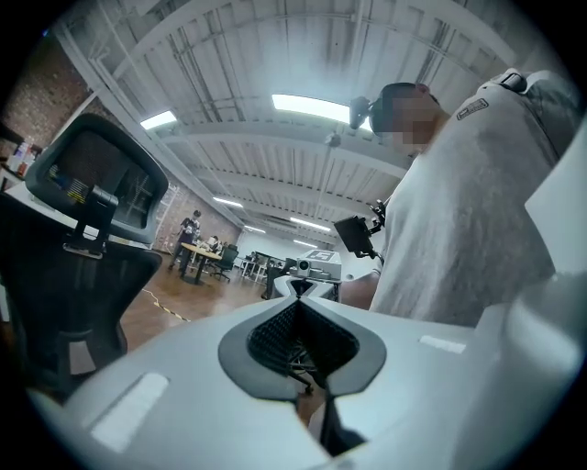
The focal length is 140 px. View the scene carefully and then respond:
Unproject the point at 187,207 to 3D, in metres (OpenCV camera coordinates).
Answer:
(-3.843, -0.875, 4.168)

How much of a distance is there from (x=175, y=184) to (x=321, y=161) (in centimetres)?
434.8

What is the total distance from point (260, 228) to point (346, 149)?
4256 millimetres

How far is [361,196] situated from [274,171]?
2103 mm

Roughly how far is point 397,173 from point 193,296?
3.825 m

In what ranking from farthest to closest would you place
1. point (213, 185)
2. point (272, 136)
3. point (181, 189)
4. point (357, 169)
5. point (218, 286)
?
point (213, 185)
point (181, 189)
point (218, 286)
point (357, 169)
point (272, 136)

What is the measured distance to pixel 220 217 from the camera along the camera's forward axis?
5.204 meters

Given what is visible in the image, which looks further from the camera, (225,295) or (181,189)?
(181,189)

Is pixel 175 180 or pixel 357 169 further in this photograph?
pixel 175 180

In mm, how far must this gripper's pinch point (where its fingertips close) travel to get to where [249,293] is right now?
4111

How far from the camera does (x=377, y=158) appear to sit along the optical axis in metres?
1.567

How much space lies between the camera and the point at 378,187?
2.499 meters

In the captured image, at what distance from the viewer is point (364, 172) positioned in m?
2.270

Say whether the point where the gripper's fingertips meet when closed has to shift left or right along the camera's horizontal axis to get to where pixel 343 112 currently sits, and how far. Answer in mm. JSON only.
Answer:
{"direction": "right", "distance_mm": 412}

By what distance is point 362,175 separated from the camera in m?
2.374

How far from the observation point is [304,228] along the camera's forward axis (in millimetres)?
5088

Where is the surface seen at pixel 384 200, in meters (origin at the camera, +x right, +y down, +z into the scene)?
(2.004, -0.697, 2.769)

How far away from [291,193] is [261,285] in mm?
3676

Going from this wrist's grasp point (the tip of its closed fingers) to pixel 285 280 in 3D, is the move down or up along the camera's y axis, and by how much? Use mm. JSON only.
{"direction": "down", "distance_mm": 25}

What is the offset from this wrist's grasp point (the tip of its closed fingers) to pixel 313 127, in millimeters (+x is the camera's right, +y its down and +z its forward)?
(250, -1583, 1631)

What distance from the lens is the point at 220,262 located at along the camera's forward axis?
3968 mm

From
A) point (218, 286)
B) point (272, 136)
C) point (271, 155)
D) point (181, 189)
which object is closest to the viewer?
point (272, 136)

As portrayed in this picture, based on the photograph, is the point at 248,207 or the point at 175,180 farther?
the point at 248,207

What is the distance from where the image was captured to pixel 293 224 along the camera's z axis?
199.32 inches

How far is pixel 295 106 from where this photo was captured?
1.037m

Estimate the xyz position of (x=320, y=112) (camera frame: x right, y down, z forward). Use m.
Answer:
(0.229, -1.095, 1.032)

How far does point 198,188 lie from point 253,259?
3293mm
